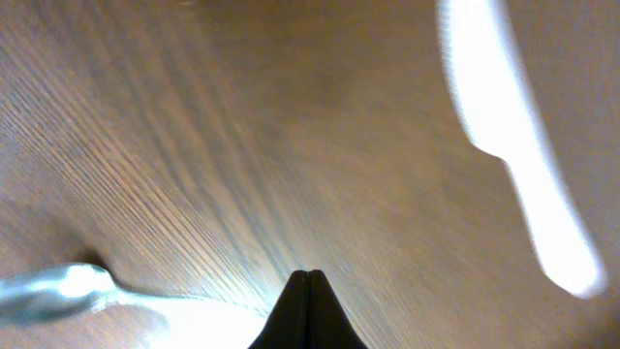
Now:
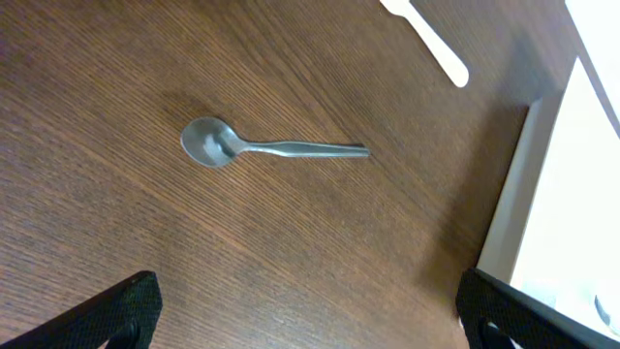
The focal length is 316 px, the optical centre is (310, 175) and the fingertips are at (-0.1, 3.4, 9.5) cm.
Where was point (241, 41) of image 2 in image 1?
[166, 154]
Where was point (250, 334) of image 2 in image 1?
out of view
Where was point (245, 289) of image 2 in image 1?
out of view
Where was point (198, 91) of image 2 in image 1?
[67, 211]
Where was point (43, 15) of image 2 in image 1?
out of view
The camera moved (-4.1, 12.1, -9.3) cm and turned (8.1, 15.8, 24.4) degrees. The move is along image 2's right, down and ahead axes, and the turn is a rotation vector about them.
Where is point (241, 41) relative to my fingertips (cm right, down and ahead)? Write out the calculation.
Same point in image 1: (166, 154)
Lens distortion: small
Without the rotation = (166, 154) rotated by (-8.1, -15.8, -24.4) degrees = (57, 293)
Shift in y = 293 - 41 = 252 px
Pixels from centre = 293 - 175 = 118 px
Depth = (focal length × move down - pixels from centre × move ahead) / shift = (316 × 12.1 - 118 × (-9.3)) / 252 = (3823.6 - (-1097.4)) / 252 = 4921 / 252 = 19.5 cm
Right of the camera = (x - centre x) × depth / focal length = (241 - 310) × 19.5 / 316 = -4.3 cm
Down from the camera = (y - centre y) × depth / focal length = (41 - 175) × 19.5 / 316 = -8.3 cm
Offset = (right, down, depth) - fingertips = (-4.3, -8.3, 19.5) - (-0.1, 3.4, 9.5) = (-4.2, -11.7, 10.0) cm
Between the fingers? no
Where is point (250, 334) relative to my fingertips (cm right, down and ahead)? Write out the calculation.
Same point in image 1: out of view, so can't triangulate
Depth ≈ 19.2 cm
Right of the camera = (x - centre x) × depth / focal length = (250 - 310) × 19.2 / 316 = -3.6 cm
Down from the camera = (y - centre y) × depth / focal length = (334 - 175) × 19.2 / 316 = 9.7 cm
Offset = (right, down, depth) - fingertips = (-3.6, 9.7, 19.2) - (-0.1, 3.4, 9.5) = (-3.5, 6.3, 9.7) cm
Between the fingers? no
